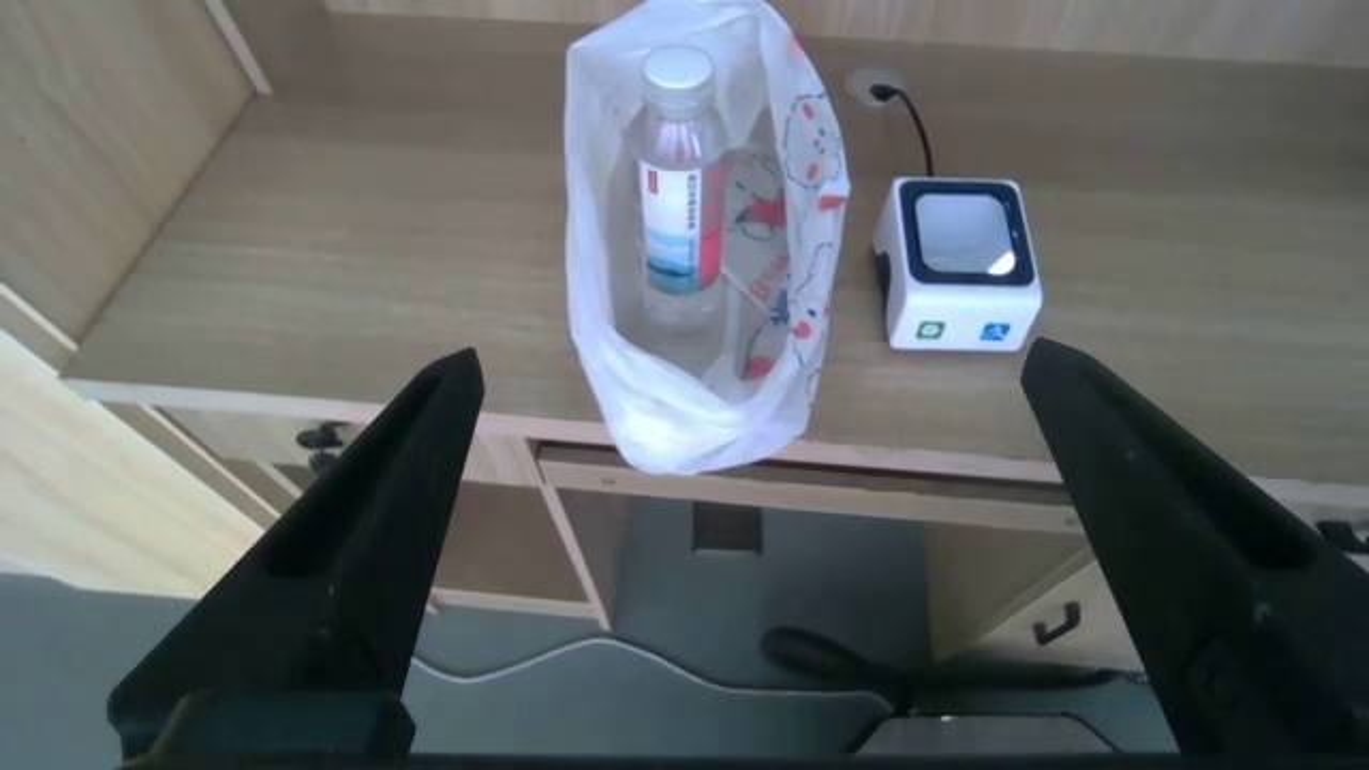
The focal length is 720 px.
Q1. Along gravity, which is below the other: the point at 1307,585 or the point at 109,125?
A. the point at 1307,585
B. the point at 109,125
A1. B

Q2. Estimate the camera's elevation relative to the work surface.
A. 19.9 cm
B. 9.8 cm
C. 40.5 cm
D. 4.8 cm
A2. C

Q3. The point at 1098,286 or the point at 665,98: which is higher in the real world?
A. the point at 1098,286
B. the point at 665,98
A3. B

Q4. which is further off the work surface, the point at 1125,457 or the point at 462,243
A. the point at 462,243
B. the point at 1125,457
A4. B

